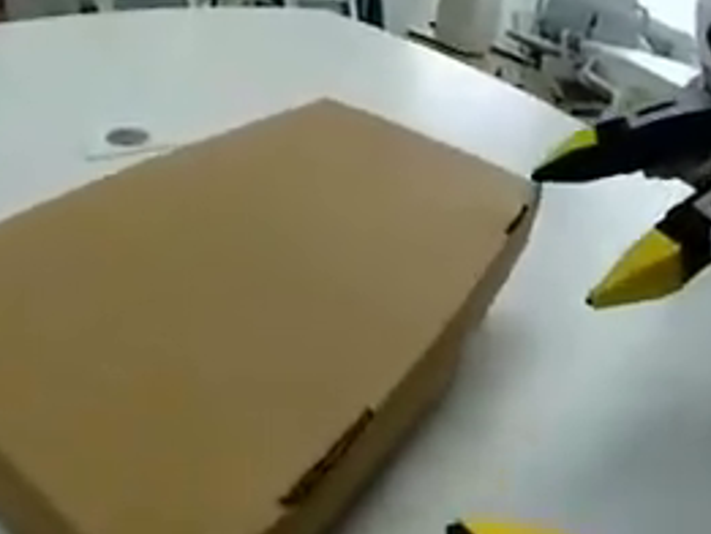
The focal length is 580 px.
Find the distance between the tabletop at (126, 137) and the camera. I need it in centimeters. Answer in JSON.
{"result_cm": 47.7}
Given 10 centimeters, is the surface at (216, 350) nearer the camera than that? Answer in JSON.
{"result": false}
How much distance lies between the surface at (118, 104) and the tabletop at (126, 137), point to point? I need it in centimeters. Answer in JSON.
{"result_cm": 9.0}
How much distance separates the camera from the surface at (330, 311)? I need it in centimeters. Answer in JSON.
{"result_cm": 19.0}
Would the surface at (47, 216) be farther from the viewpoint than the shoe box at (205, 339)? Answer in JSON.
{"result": true}
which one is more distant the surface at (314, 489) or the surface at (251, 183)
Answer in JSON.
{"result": "surface at (251, 183)"}
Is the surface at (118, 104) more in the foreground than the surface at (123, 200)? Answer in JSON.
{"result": false}
